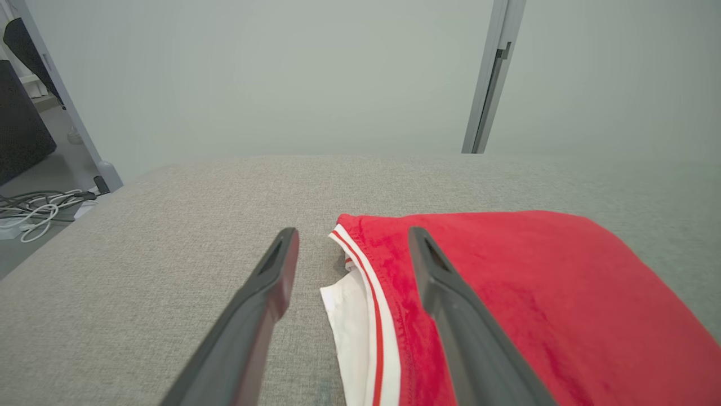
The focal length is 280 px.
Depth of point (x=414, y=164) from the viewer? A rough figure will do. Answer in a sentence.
From the viewpoint of this photo, point (x=414, y=164) is 39 cm away.
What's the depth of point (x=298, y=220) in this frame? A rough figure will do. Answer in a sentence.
From the viewpoint of this photo, point (x=298, y=220) is 28 cm away.
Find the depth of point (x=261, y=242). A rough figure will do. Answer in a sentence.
Point (x=261, y=242) lies at roughly 25 cm from the camera.
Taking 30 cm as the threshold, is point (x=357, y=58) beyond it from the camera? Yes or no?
yes
